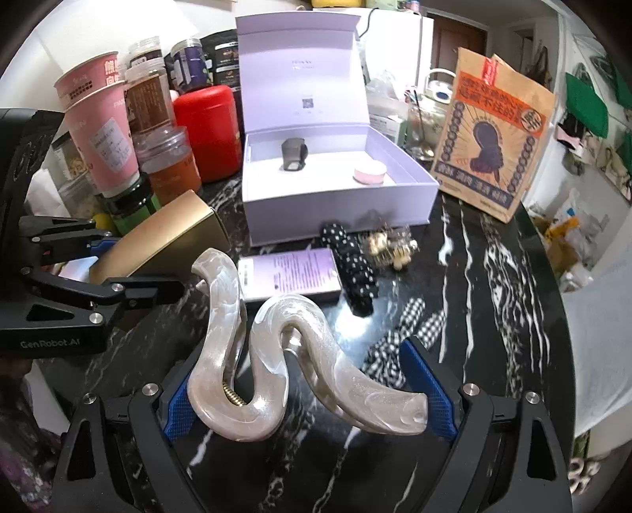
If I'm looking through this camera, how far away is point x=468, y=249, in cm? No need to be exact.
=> 26
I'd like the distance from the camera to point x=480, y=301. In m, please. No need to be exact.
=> 0.21
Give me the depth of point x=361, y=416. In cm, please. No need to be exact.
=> 7
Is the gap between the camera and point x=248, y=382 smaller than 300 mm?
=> Yes.
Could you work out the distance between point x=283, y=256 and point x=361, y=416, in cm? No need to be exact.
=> 18
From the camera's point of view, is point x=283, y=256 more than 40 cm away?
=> No.
